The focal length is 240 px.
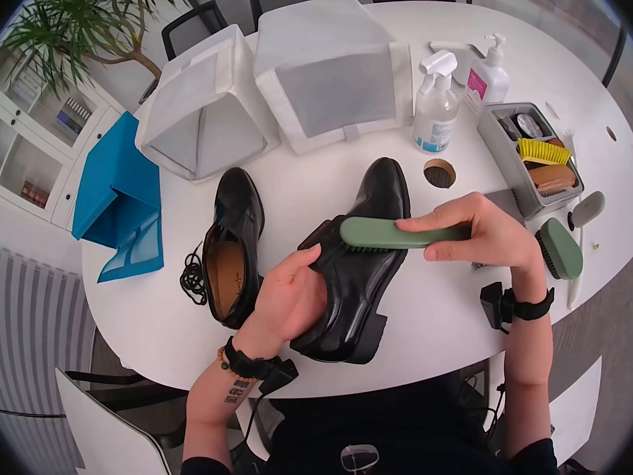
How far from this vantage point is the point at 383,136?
1.349 feet

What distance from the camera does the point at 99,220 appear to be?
50.0cm

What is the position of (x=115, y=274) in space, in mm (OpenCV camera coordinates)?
(-486, 93, 434)

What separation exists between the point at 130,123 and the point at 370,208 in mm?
637

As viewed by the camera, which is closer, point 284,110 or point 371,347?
point 371,347

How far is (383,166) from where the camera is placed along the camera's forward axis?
1.079ft

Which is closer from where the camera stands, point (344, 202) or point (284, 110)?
point (284, 110)

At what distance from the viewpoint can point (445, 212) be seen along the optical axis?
226 millimetres

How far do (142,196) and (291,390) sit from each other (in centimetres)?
51.7

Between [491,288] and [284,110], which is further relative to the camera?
[284,110]

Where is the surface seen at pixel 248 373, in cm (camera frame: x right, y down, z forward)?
(-9.4, 19.0, 29.1)

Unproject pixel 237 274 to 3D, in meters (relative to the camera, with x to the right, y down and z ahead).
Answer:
(-0.127, 0.060, 0.374)

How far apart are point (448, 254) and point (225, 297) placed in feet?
1.039

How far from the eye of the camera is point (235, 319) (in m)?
0.304

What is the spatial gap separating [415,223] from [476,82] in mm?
352

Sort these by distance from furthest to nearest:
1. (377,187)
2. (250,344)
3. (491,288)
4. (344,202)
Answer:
(344,202) > (377,187) > (250,344) > (491,288)

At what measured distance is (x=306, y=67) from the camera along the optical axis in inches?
10.84

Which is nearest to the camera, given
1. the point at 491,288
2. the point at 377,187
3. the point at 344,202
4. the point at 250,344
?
the point at 491,288

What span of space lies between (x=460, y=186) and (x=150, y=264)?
648 mm

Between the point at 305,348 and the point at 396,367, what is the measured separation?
14.3cm

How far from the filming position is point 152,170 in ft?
1.683

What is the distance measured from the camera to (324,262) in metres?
0.273

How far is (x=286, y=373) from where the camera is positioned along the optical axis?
0.931 feet
